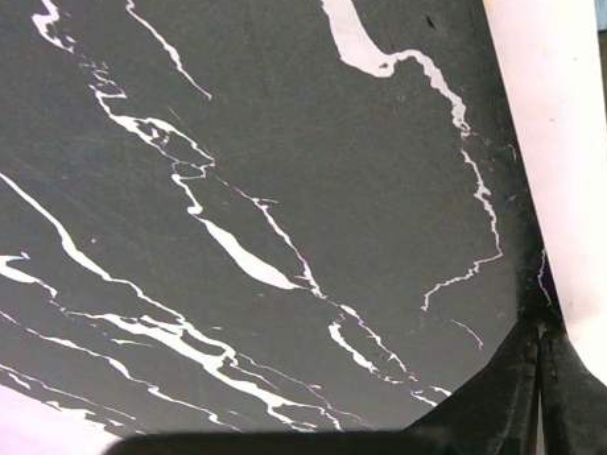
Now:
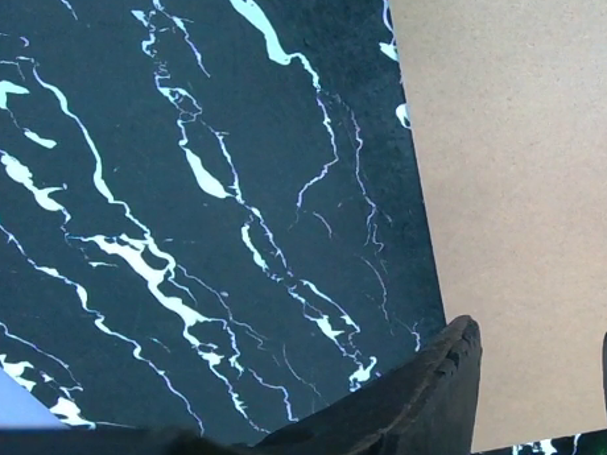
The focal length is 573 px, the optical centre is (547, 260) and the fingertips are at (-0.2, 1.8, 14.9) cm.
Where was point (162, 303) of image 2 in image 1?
[231, 385]
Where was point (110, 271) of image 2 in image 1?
[145, 349]
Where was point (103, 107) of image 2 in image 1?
[24, 147]
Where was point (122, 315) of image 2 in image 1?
[181, 389]
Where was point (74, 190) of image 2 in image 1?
[44, 262]
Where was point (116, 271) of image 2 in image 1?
[154, 350]
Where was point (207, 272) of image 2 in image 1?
[286, 364]
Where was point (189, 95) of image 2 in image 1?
[179, 132]
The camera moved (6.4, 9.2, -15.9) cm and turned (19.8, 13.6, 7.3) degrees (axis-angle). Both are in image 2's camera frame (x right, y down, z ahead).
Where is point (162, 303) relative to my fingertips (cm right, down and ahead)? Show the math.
In image 1: (231, 385)
Lens distortion: small
With the camera's turn undone = (231, 385) rotated by (-19.8, -13.6, -7.3) degrees = (-25, 747)
Shift in y = 747 - 303 = 444 px
Pixels from centre = 747 - 260 = 487 px
Depth = (focal length * move down - pixels from centre * move ahead) / shift = (573 * 9.2 - 487 * (-15.9)) / 444 = (5271.6 - (-7743.3)) / 444 = 13014.9 / 444 = 29.3 cm
Right of the camera ≈ -20.0 cm
Down from the camera ≈ 2.3 cm
Offset = (right, down, depth) - fingertips = (-20.0, 2.3, 29.3) - (-0.2, 1.8, 14.9) = (-19.8, 0.5, 14.4) cm
Between the fingers? no
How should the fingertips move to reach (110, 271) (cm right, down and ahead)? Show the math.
In image 1: (145, 349)
Lens distortion: small
With the camera's turn undone = (145, 349) rotated by (-19.8, -13.6, -7.3) degrees = (-169, 721)
Shift in y = 721 - 271 = 450 px
Pixels from centre = 721 - 260 = 461 px
Depth = (focal length * move down - pixels from centre * move ahead) / shift = (573 * 9.2 - 461 * (-15.9)) / 450 = (5271.6 - (-7329.9)) / 450 = 12601.5 / 450 = 28.0 cm
Right of the camera ≈ -21.7 cm
Down from the camera ≈ 0.5 cm
Offset = (right, down, depth) - fingertips = (-21.7, 0.5, 28.0) - (-0.2, 1.8, 14.9) = (-21.5, -1.3, 13.1) cm
Between the fingers? no
